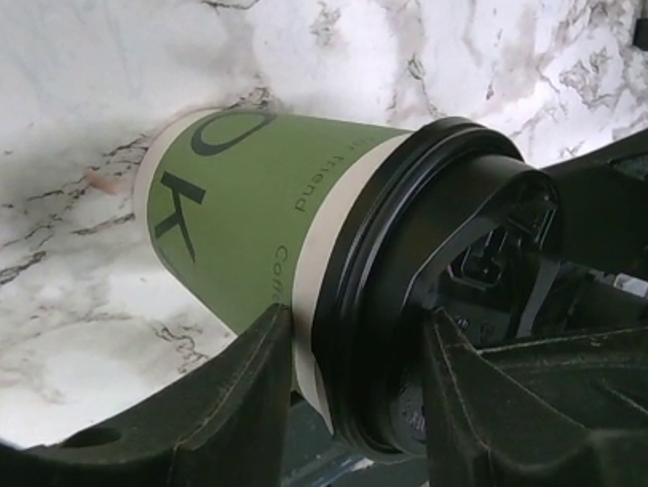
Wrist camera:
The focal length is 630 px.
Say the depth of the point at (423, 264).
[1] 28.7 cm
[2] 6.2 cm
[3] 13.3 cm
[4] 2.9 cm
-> 3
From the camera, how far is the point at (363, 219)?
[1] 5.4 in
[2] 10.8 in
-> 1
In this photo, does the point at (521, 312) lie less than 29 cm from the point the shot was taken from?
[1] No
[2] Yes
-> 2
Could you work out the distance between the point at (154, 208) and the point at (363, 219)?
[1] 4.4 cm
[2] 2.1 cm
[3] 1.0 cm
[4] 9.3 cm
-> 4
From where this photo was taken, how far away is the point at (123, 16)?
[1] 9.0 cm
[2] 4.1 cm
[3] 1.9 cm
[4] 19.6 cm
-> 4
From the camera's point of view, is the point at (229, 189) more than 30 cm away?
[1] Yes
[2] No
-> 2
